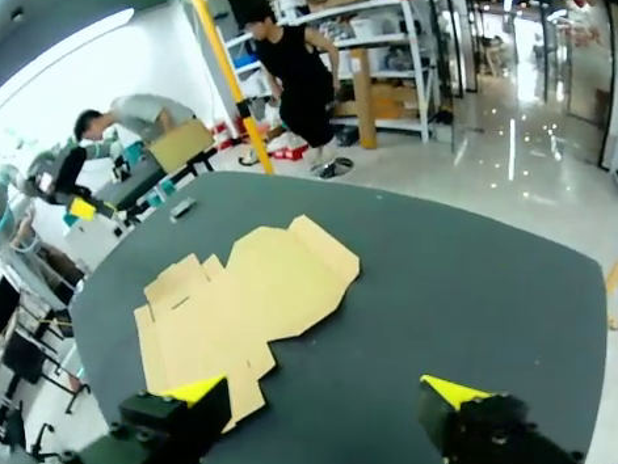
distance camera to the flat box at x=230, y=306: 421 mm
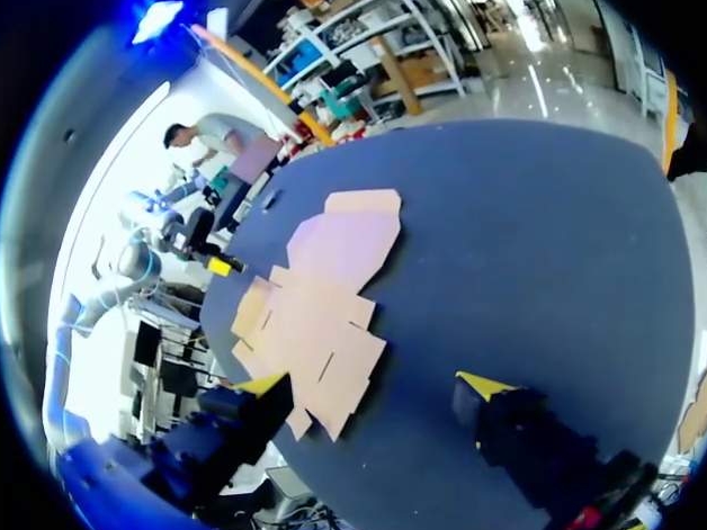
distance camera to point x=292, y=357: 345 mm
